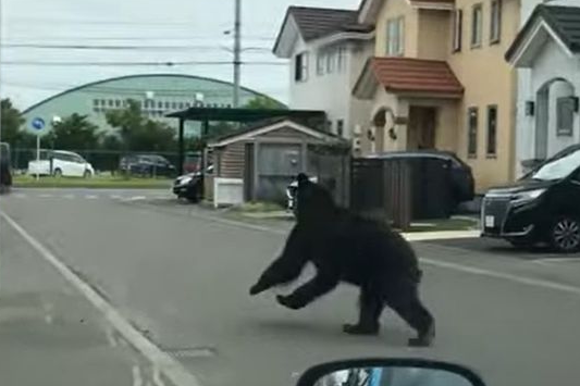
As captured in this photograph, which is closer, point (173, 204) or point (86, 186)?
point (86, 186)

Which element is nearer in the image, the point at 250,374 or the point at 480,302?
the point at 250,374

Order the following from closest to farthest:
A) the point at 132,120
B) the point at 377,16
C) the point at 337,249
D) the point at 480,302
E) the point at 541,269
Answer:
the point at 132,120 → the point at 377,16 → the point at 337,249 → the point at 480,302 → the point at 541,269

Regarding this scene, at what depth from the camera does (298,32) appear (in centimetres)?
457

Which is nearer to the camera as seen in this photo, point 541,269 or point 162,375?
point 162,375

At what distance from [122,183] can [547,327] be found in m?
5.16

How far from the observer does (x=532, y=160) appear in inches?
405

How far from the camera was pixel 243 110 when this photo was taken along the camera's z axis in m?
4.34

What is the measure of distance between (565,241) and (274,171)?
12.6 metres

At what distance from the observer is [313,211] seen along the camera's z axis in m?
6.22

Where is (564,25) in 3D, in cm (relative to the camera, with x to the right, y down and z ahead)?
(325, -198, 1585)

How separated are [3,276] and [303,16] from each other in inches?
379

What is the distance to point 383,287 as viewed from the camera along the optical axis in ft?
28.1

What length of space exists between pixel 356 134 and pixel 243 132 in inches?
20.7

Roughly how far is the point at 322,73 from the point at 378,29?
0.93ft

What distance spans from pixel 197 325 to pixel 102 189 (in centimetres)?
351

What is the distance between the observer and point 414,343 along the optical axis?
8729 mm

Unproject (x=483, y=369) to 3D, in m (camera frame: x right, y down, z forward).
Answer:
(1.21, 1.10, 8.29)

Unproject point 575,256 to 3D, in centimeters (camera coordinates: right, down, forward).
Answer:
(348, 77, 1628)

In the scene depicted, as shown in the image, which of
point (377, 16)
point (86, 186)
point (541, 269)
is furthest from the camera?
point (541, 269)

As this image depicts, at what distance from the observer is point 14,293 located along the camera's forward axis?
12.1 m

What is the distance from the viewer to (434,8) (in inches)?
195

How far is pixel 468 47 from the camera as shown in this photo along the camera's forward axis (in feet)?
20.8
